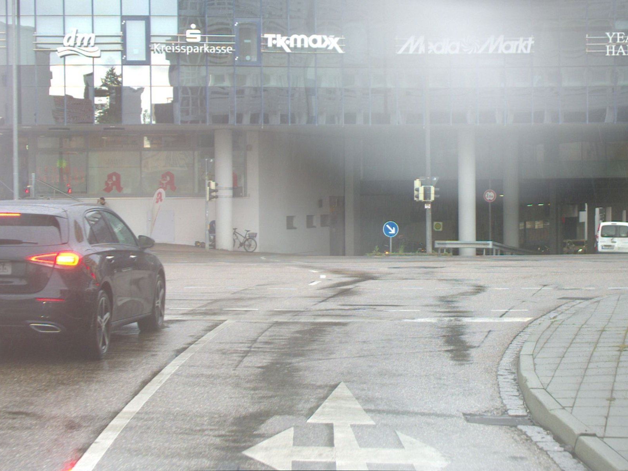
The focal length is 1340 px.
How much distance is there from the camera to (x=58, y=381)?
37.0 ft

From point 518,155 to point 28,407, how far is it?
61.7 m

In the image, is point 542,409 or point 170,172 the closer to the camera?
point 542,409

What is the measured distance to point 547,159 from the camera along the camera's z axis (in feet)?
229

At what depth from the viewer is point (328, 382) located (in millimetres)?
11143

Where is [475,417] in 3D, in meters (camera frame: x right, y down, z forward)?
(1.19, 1.33, 9.95)

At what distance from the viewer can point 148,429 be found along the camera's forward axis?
28.7 ft

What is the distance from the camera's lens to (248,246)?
6323 cm

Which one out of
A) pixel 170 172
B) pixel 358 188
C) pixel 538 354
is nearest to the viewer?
pixel 538 354

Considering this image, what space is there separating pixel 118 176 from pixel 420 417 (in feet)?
176

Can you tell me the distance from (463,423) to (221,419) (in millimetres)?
1724

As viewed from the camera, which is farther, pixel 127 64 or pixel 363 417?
pixel 127 64

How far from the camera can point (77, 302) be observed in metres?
11.6

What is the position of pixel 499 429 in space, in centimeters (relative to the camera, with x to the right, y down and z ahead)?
(130, 135, 942)

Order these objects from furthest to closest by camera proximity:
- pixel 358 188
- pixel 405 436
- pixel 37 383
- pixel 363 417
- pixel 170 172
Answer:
pixel 358 188, pixel 170 172, pixel 37 383, pixel 363 417, pixel 405 436

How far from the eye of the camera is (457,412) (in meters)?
10.00

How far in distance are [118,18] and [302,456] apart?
50609 mm

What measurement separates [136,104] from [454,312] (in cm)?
4124

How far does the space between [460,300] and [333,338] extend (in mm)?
5766

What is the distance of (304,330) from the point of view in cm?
1540

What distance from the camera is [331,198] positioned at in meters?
70.0

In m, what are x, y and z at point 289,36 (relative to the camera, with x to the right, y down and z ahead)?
(-1.04, -8.49, 57.80)

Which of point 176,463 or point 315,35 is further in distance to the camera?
point 315,35
